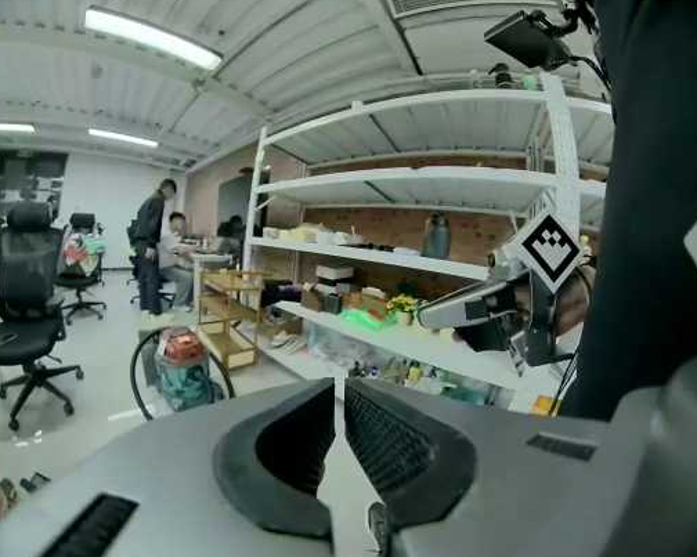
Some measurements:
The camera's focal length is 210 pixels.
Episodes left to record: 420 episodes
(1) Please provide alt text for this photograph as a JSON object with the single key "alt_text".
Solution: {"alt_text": "Wide-angle view past a gripper's dark jaws into a bright room with white shelving, office chairs and people in the background."}
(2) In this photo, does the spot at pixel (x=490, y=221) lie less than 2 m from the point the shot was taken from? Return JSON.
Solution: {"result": true}
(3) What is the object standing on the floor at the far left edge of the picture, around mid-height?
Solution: It is a black office chair with a headrest and a wheeled base.
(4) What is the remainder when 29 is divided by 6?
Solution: The remainder when 29 is divided by 6 is 5.
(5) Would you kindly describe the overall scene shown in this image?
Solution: The image shows a bright indoor workspace seen through a wide-angle lens, with the dark jaws of a gripper in the foreground. White metal shelves holding assorted items stand against a brick wall, and a second mechanical device bearing a black and white marker is visible on the right. On the left are office chairs, a wooden cart and people near a desk.
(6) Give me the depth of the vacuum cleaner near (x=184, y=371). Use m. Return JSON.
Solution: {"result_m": 0.92}
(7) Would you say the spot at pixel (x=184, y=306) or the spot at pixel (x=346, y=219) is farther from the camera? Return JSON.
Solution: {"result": "spot at pixel (x=184, y=306)"}
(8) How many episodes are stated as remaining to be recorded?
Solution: 420 episodes
